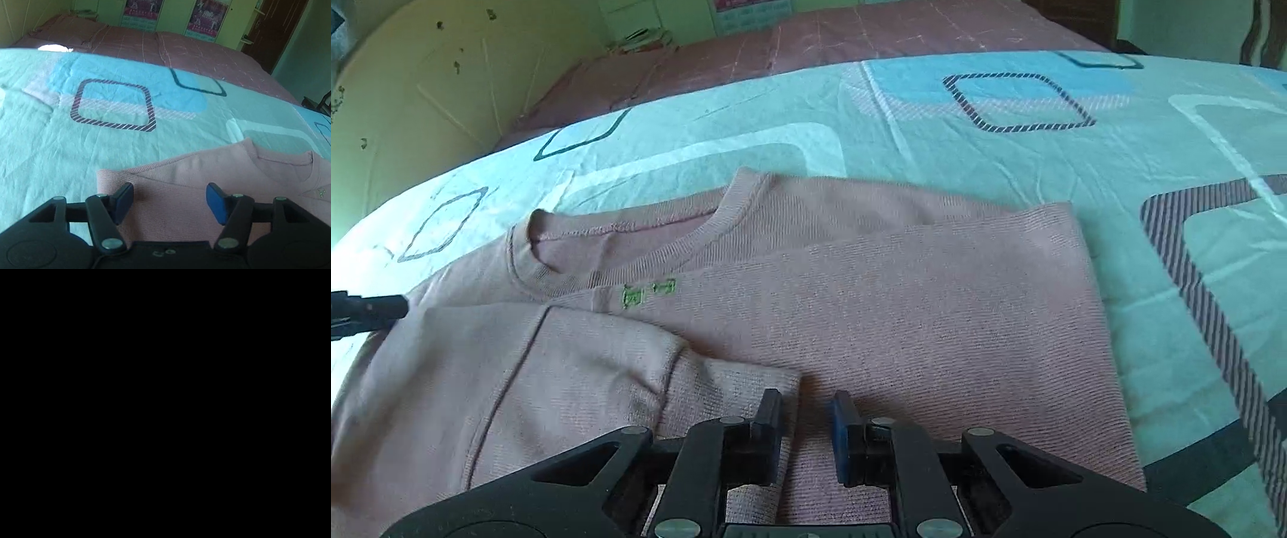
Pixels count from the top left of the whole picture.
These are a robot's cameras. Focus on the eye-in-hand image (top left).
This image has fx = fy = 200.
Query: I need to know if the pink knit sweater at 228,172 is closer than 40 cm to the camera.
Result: Yes
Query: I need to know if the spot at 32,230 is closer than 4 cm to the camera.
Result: No
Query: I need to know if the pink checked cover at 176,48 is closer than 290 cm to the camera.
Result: Yes
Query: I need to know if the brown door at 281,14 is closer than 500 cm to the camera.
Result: Yes
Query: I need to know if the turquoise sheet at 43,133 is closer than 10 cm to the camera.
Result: No
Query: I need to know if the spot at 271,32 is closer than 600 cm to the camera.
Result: Yes
